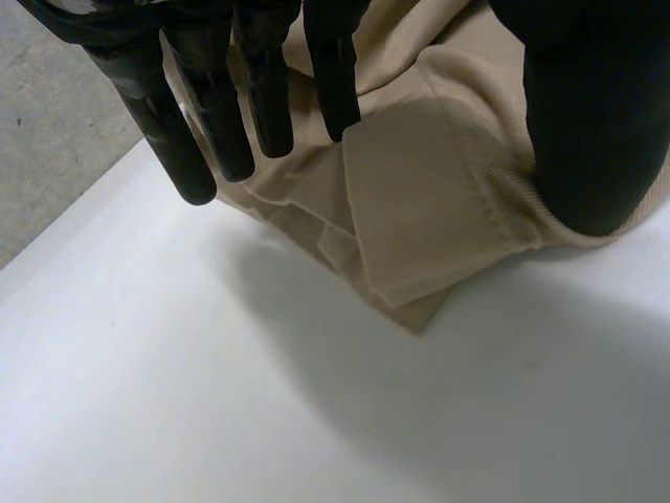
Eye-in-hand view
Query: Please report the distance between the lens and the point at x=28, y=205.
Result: About 19.6 in.
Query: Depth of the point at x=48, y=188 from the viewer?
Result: 19.9 in from the camera.
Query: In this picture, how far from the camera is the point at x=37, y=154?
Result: Estimated at 19.3 in.
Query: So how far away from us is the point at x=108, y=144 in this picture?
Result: Roughly 20.7 in.
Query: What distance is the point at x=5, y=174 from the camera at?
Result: The depth is 18.8 in.
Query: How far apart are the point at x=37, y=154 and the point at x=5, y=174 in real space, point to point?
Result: The distance is about 1.6 in.
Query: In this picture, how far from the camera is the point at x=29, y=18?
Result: 17.8 in from the camera.
